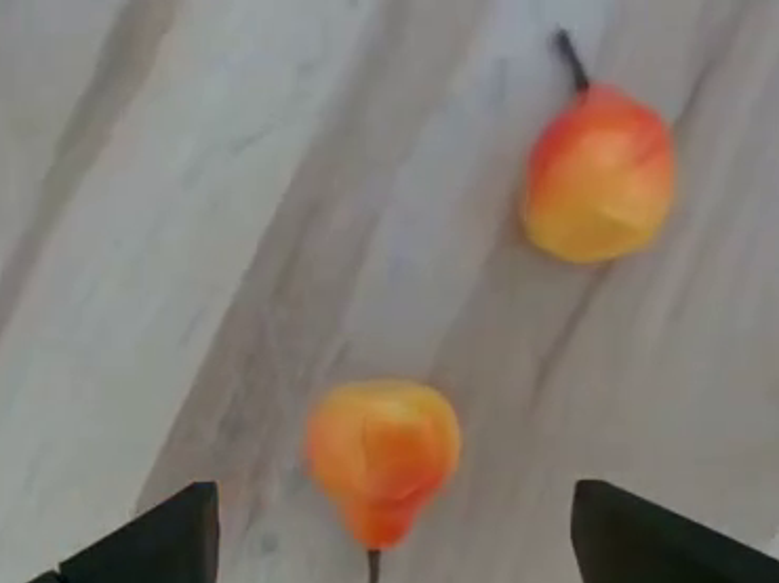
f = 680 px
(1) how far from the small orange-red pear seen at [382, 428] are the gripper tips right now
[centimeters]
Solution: 2.2 cm
